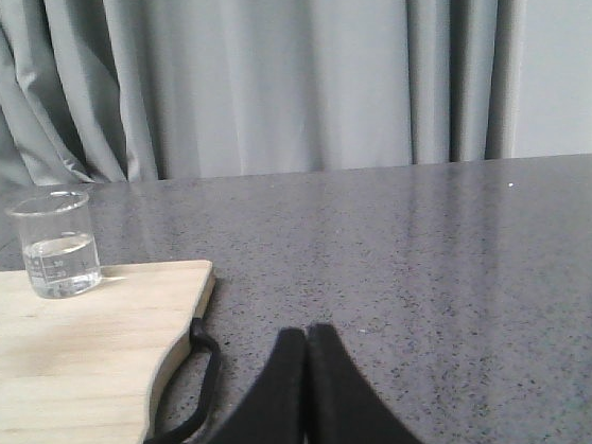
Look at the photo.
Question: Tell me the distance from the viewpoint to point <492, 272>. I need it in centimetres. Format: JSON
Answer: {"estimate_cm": 38.1}

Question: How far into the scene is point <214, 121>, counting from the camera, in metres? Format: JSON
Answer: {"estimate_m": 0.716}

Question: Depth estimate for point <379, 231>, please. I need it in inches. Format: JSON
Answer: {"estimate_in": 18.8}

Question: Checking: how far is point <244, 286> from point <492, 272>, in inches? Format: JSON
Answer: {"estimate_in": 7.3}

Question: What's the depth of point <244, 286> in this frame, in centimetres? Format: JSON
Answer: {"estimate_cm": 39.0}

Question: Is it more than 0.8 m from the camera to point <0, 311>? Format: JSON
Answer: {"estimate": false}

